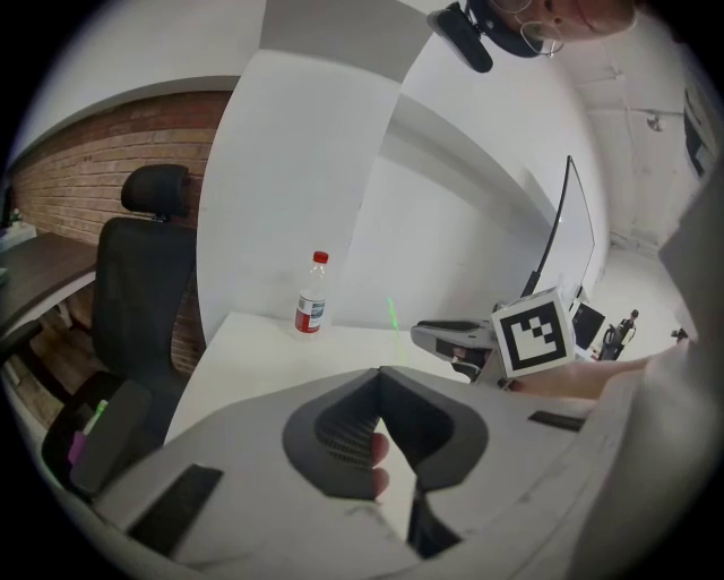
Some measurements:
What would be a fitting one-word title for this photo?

Workspace

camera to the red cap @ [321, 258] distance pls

34.8 cm

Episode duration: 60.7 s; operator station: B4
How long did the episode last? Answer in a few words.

60.7 s

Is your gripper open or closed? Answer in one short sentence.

Your gripper is closed, with its tips meeting.

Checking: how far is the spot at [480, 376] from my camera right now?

14.8 cm

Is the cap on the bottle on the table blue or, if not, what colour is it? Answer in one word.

Red

